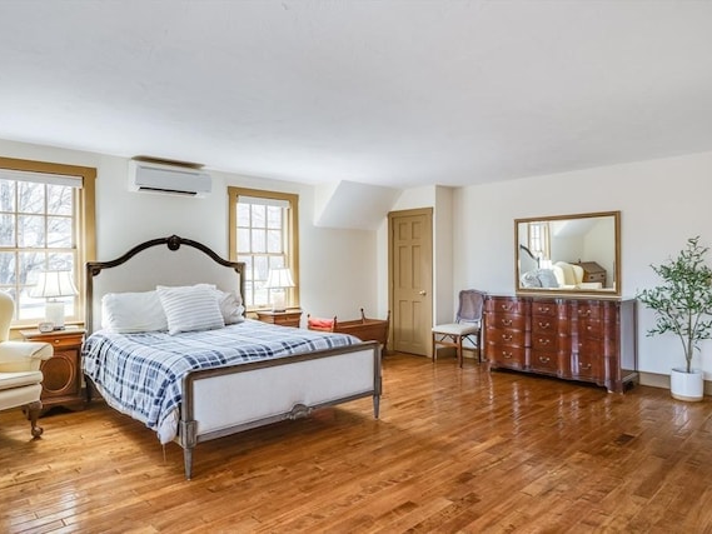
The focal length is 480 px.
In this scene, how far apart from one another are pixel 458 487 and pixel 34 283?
3.99 metres

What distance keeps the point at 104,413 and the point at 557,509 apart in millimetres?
3538

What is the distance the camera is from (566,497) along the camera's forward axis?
252cm

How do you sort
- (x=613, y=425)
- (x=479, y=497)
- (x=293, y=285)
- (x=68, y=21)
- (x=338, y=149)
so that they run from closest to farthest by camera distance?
(x=68, y=21) → (x=479, y=497) → (x=613, y=425) → (x=338, y=149) → (x=293, y=285)

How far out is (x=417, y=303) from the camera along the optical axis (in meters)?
6.55

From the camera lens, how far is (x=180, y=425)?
2785 mm

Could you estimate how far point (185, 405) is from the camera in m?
2.78

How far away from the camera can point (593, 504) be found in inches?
96.1

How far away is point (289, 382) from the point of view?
3332mm

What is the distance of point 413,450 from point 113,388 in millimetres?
2224

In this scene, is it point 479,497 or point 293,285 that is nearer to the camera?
point 479,497

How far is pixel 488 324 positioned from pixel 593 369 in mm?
1230

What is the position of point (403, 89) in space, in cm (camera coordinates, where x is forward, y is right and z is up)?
(287, 29, 107)

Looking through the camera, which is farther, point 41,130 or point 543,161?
point 543,161

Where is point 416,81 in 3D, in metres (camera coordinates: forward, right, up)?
(2.75, 0.35, 1.07)

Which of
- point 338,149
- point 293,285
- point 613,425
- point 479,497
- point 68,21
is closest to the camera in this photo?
point 68,21

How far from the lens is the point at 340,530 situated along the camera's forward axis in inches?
87.3

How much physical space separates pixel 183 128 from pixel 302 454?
2570 millimetres

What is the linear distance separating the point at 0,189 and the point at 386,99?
3.48 metres

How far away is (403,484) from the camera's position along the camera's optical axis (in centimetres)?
268

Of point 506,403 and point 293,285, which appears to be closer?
point 506,403

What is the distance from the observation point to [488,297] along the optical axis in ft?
18.3

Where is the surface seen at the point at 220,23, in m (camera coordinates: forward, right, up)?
(2.07, -0.59, 1.07)
